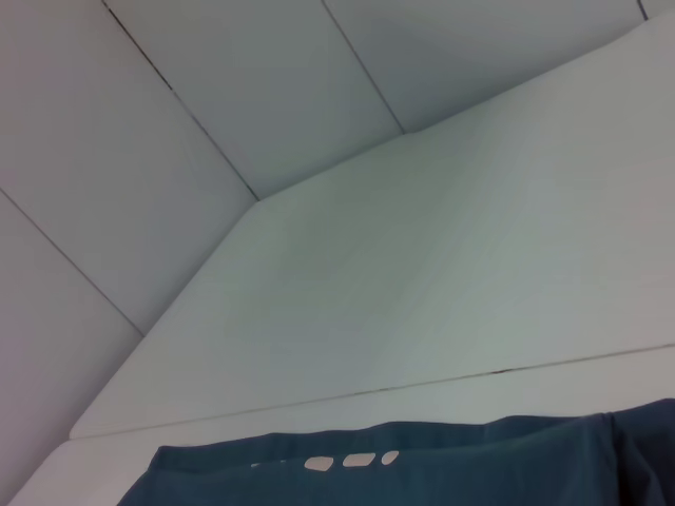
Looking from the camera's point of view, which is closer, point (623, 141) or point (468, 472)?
point (468, 472)

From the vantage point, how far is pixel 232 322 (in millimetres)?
885

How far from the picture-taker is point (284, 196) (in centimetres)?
122.8

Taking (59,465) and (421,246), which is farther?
(59,465)

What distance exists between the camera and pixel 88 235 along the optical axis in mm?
1059

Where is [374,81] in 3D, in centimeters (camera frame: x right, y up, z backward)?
(5.1, 28.3, -104.0)

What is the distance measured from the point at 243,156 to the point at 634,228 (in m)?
0.88

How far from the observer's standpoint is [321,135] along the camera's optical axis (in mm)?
1154

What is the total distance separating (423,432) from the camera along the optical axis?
475mm

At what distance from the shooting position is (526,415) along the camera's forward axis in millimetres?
430

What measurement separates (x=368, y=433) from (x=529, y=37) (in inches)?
25.21

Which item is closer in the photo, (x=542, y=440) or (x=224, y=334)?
(x=542, y=440)

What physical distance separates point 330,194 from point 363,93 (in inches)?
6.92

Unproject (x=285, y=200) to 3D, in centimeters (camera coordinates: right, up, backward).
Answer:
(-10.9, 10.4, -120.1)

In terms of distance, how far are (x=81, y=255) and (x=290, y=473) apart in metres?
0.67

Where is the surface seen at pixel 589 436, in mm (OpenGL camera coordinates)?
(144, -106, -379)

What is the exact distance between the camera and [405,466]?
0.46 metres

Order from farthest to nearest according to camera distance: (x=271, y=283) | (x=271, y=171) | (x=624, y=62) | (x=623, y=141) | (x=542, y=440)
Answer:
(x=271, y=171) → (x=271, y=283) → (x=624, y=62) → (x=623, y=141) → (x=542, y=440)

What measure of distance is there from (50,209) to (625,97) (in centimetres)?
84.1

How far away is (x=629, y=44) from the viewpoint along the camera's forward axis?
821 millimetres

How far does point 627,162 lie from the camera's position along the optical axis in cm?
60.9

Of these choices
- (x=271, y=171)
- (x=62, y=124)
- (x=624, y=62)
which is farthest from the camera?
(x=271, y=171)

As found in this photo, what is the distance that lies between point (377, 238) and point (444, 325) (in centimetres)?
25.8
